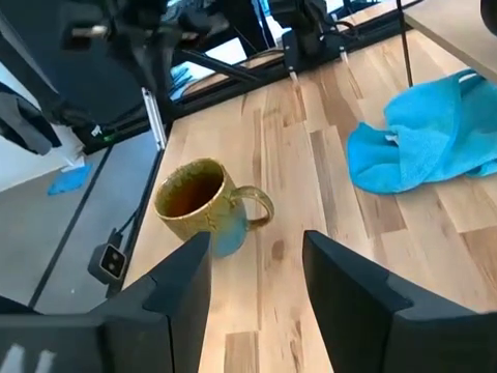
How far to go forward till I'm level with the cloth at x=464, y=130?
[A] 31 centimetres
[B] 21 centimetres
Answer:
A
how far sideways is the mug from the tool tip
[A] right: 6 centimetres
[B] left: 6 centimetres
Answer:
B
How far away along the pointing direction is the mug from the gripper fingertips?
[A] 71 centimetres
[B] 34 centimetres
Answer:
B
